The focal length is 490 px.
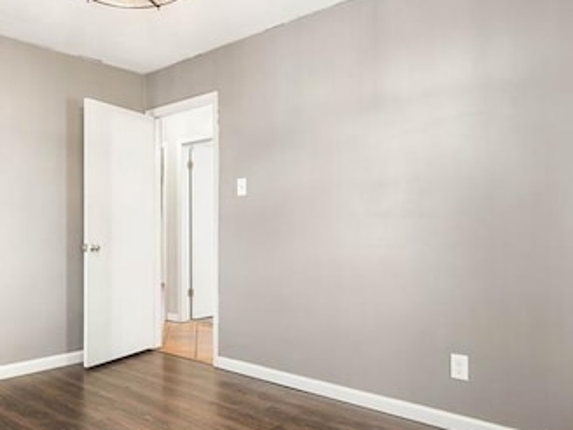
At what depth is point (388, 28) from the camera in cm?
315

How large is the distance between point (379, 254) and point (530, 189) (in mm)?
832

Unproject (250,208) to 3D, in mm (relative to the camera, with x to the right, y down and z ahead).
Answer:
(-289, -41, 3718)

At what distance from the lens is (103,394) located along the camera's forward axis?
3.04 m

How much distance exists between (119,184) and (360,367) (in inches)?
91.6

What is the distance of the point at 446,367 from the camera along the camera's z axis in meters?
2.85

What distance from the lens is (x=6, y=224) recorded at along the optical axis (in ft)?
11.0

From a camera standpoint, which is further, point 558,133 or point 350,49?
point 350,49

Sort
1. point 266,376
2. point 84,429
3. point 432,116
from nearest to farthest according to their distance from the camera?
point 84,429 < point 432,116 < point 266,376

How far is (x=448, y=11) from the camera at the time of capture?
9.68ft

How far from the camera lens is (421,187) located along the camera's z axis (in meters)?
2.98

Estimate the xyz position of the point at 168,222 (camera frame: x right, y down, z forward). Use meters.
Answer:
(-1.46, 0.10, 5.89)

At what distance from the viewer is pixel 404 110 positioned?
306 cm

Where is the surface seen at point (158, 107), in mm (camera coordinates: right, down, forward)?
(-1170, -964, 4361)

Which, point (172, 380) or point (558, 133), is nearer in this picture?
point (558, 133)

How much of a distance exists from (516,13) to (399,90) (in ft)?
2.10

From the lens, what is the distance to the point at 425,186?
2.97 m

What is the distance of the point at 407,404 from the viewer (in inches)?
116

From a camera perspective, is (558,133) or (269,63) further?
(269,63)

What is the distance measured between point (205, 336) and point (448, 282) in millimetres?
2804

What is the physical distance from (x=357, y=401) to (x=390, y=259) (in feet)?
2.95

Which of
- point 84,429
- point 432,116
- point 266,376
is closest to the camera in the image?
point 84,429

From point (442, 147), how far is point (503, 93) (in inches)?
14.7
